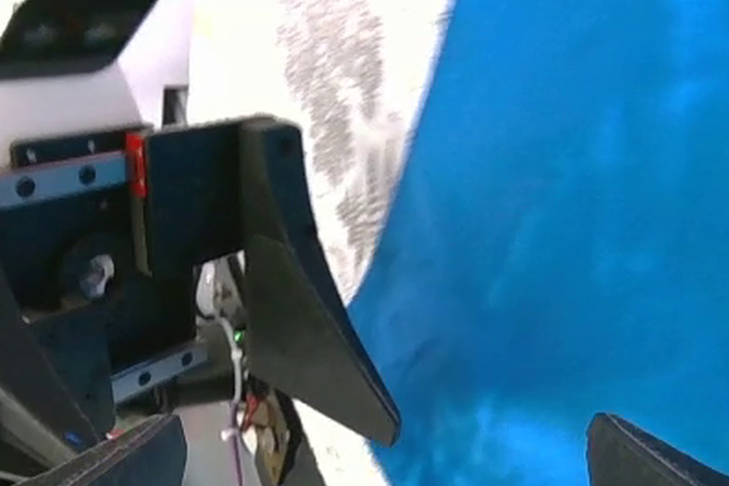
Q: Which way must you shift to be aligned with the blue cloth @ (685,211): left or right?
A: My answer: right.
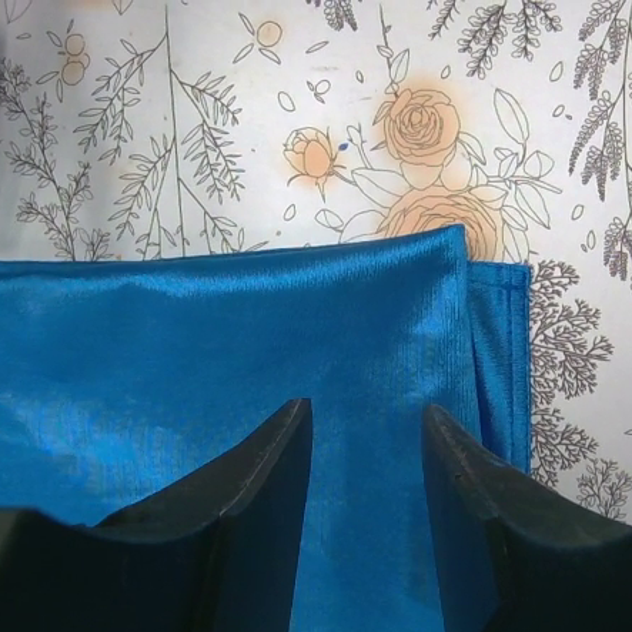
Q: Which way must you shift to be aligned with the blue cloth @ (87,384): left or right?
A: My answer: left.
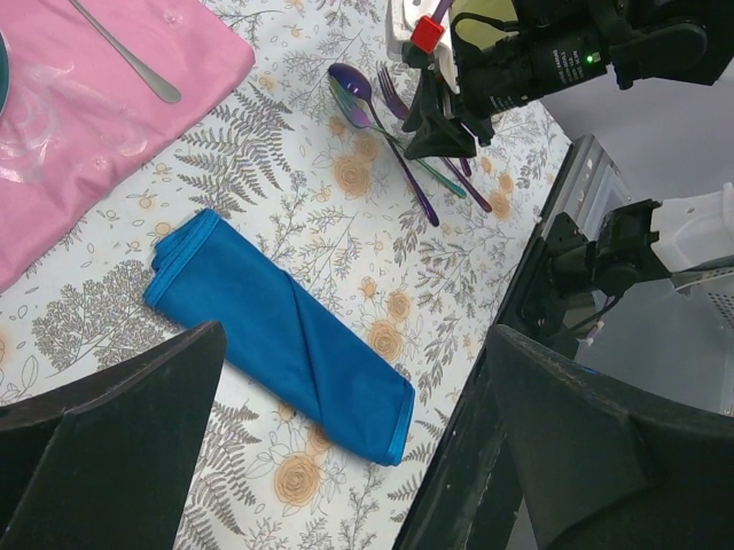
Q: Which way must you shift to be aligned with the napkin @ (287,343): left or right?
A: My answer: left.
